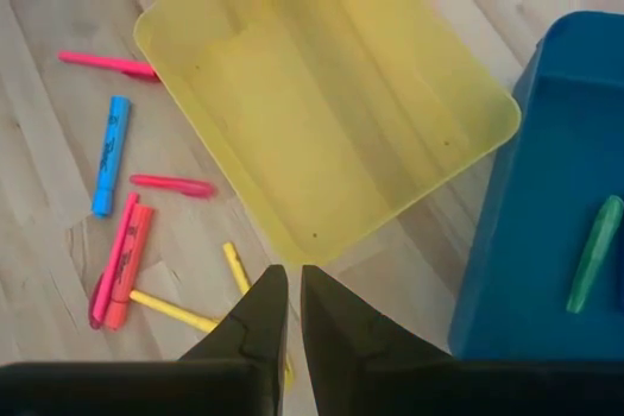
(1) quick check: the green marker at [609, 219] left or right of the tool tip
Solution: The answer is right.
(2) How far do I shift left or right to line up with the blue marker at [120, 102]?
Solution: 5.7 inches left to line up with the blue marker at [120, 102].
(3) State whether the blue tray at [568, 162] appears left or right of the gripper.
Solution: For the blue tray at [568, 162], it's right.
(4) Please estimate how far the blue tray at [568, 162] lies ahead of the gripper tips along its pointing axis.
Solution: That'd be 7.6 inches.
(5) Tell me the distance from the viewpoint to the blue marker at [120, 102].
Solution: Around 14.8 inches.
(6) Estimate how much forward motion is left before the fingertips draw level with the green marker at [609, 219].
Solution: Roughly 6.3 inches.
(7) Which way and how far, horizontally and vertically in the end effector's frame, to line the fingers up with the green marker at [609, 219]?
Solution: In the gripper's own frame, pointing the fingers straight at the green marker at [609, 219] calls for a shift of 9.5 inches right and 1.7 inches down.
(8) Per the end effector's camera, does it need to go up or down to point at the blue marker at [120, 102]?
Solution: Up from the camera's view.
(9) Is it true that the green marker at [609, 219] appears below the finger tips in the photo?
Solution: No.
